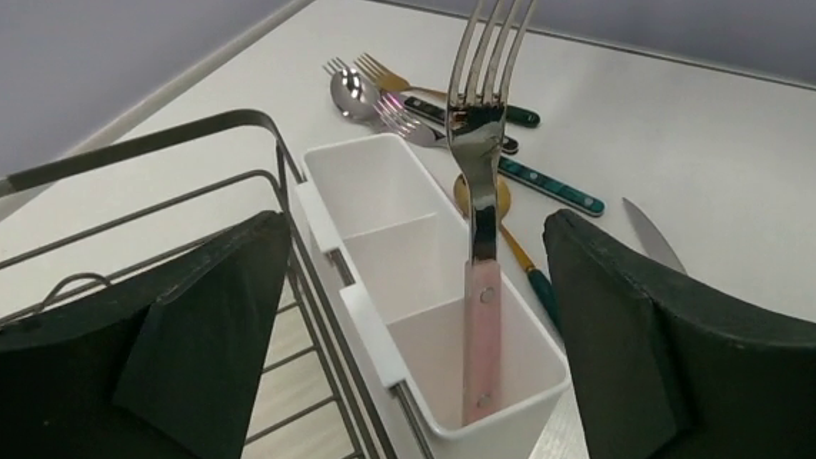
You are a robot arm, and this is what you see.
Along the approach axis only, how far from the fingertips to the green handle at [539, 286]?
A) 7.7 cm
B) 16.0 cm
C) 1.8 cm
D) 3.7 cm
A
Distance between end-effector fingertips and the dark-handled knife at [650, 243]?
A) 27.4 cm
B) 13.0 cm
A
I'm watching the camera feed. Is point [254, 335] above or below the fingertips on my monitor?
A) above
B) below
B
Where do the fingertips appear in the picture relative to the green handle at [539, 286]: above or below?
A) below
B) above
B
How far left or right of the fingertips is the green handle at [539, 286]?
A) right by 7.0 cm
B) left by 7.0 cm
A
